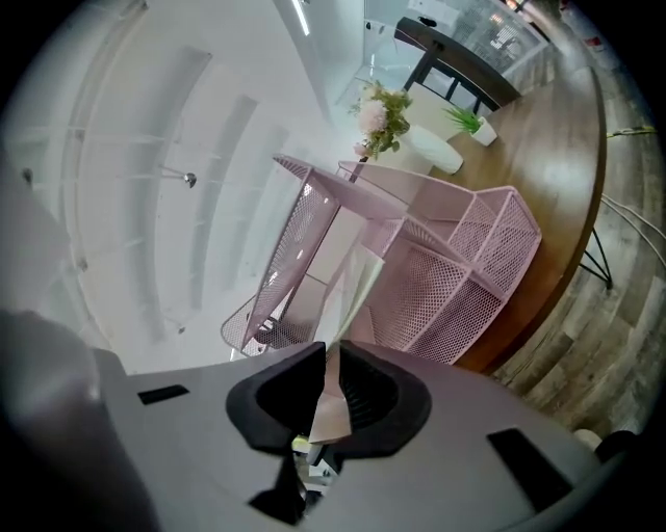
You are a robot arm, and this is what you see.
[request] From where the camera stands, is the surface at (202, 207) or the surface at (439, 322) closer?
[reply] surface at (439, 322)
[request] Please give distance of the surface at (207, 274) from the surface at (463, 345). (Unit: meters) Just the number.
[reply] 4.679
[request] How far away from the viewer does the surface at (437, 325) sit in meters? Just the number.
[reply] 0.200
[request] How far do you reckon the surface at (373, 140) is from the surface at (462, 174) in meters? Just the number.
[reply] 0.247
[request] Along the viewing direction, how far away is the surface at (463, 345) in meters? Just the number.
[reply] 0.143
